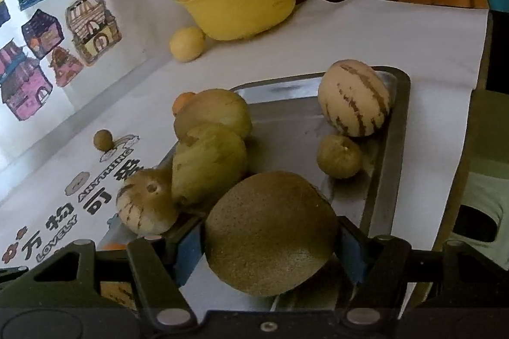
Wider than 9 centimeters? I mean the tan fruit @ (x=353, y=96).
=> no
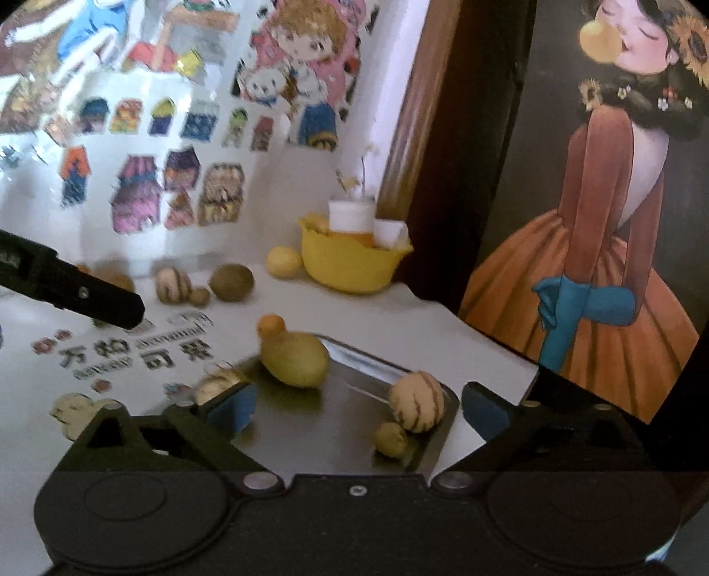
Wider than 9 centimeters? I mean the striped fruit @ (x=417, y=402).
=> no
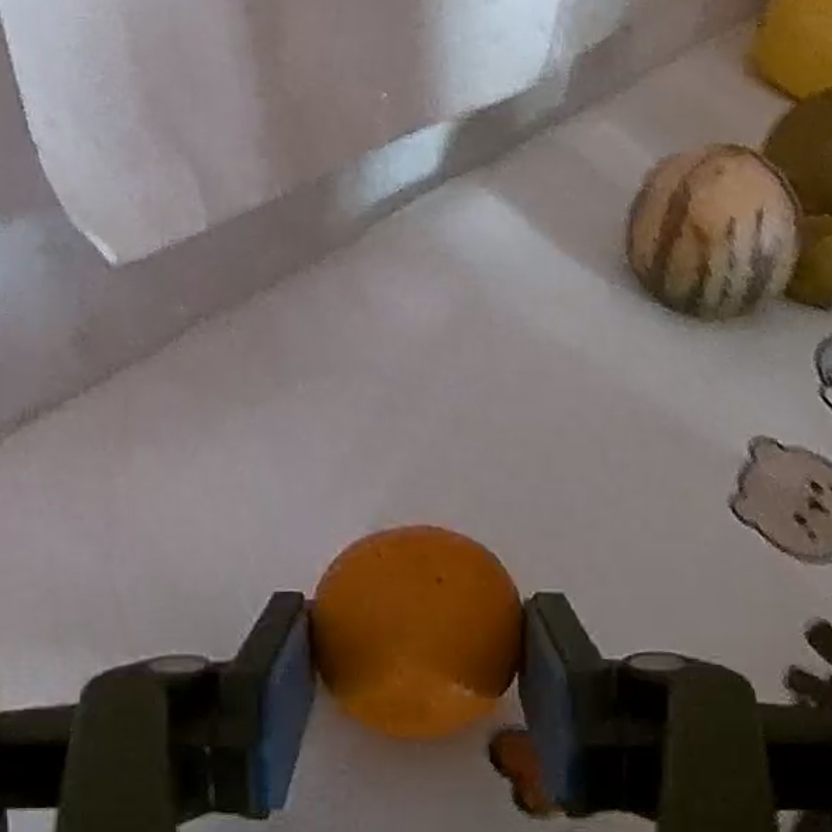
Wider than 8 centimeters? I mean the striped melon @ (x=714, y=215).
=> no
